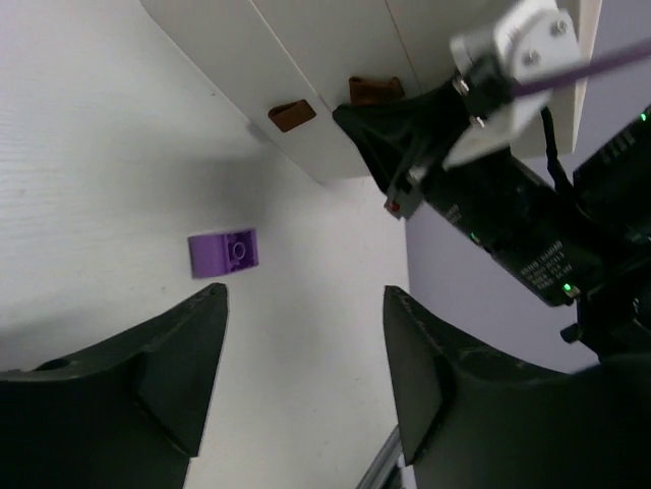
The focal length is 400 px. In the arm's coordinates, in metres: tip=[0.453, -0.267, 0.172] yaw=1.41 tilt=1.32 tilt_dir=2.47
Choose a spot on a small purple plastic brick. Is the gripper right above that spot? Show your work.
Small purple plastic brick: at (225, 254)
Where the gripper would land: (70, 293)
Gap right in the image ~ 0.096 m
Gap up in the image ~ 0.031 m
Image right, in the arm's axes = (cos(yaw), sin(yaw)) = (cos(1.41), sin(1.41)) = (0.160, 0.987)
Image up, in the arm's axes = (-sin(yaw), cos(yaw)) = (-0.987, 0.160)
Move = gap right * image right + gap up * image up = 0.096 * (0.160, 0.987) + 0.031 * (-0.987, 0.160) = (-0.015, 0.100) m
Target = tip + move = (0.453, -0.267) + (-0.015, 0.100) = (0.438, -0.167) m
Length of the move = sqrt((-0.015)**2 + 0.100**2) = 0.101 m
Lined up (within 0.02 m)? 0.101 >= 0.02, so no
